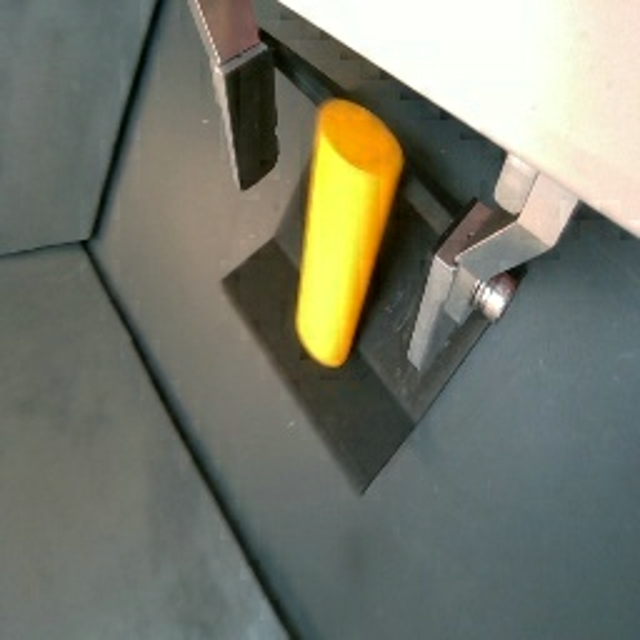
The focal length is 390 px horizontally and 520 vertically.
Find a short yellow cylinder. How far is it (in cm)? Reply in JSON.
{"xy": [356, 166], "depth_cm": 12.9}
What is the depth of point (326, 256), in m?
0.159
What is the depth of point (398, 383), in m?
0.206
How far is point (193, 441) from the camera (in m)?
0.312
